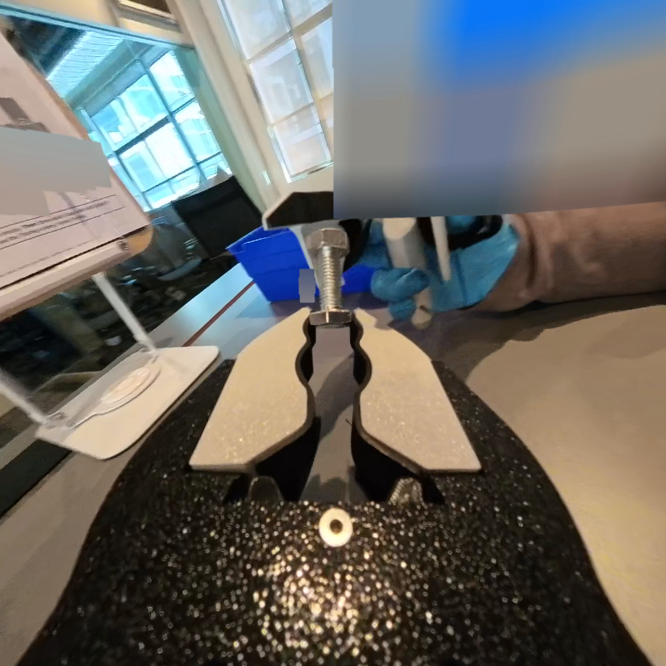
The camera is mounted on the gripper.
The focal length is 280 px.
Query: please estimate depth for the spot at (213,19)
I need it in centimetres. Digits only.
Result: 328.1
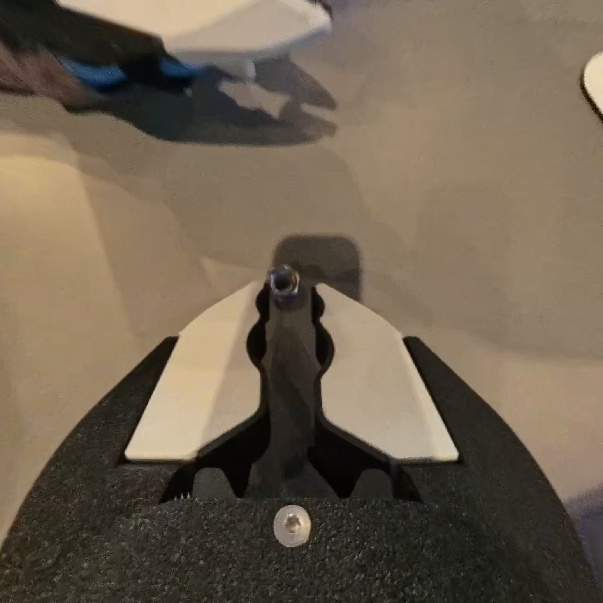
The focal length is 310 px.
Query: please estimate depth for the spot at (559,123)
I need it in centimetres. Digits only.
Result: 21.5
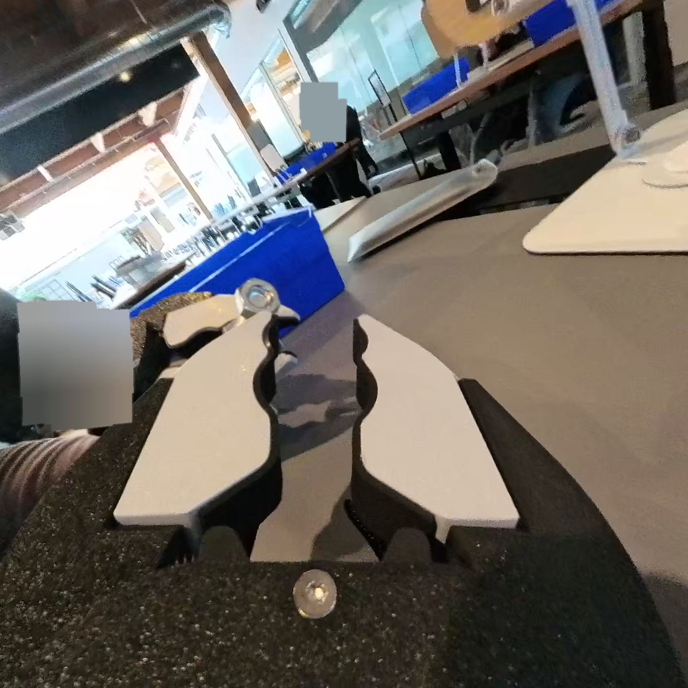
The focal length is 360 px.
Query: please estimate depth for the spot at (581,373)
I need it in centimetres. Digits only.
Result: 18.7
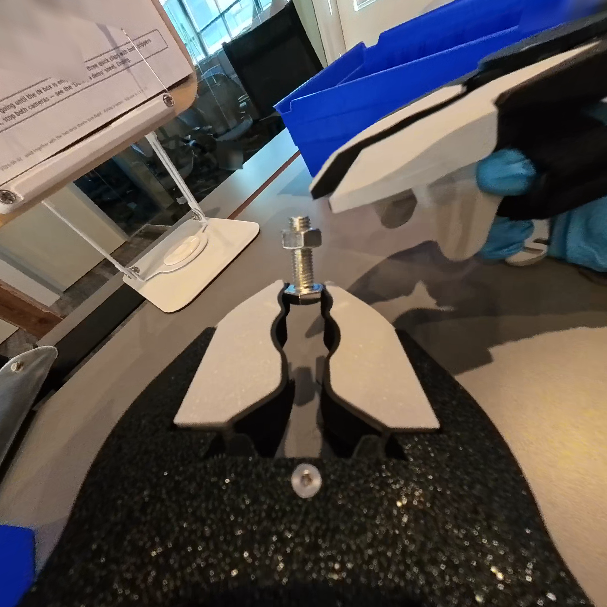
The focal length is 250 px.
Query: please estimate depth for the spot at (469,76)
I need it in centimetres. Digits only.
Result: 13.0
